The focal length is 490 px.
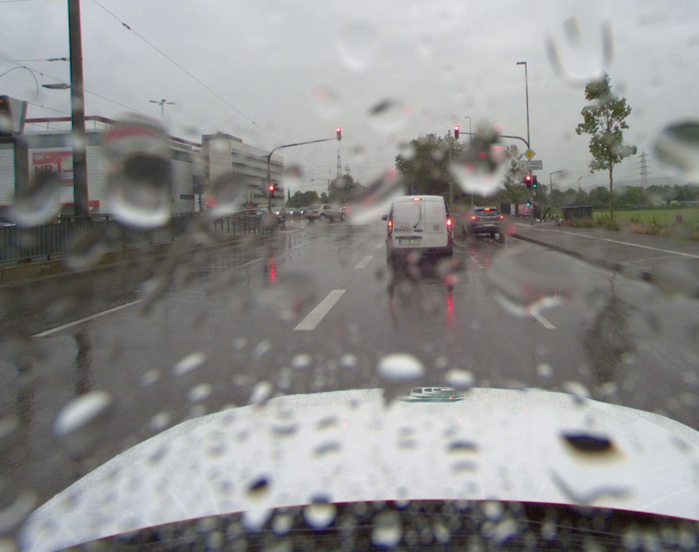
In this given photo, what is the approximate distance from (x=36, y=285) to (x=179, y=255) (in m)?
6.01

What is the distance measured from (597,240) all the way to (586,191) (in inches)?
602

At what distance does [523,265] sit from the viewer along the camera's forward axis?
102 feet

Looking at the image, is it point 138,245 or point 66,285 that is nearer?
point 66,285

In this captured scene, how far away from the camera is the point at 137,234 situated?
51.5ft

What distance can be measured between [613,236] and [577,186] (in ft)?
45.3

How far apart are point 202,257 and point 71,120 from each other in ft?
24.8

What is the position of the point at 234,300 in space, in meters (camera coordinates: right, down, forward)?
(-1.80, 0.35, 8.50)

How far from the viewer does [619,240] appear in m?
15.1

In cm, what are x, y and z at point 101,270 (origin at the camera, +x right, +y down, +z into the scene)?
(-591, -25, 1302)

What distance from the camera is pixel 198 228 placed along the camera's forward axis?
1965 cm

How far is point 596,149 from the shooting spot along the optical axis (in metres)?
23.4

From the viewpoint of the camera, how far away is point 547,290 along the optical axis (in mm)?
30786

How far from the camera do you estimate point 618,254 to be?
39.8 ft

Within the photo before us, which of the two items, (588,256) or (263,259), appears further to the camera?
(263,259)

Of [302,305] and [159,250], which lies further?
[159,250]

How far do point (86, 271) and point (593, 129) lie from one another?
22940 mm

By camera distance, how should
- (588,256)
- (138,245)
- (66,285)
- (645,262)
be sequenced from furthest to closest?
(138,245), (588,256), (66,285), (645,262)

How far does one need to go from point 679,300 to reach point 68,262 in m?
12.9

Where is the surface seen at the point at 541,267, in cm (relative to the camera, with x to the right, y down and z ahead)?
(1267, -56, 3083)

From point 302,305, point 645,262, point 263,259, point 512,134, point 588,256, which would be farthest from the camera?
point 512,134

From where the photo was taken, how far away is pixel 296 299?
8.53 meters

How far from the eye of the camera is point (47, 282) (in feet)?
36.8
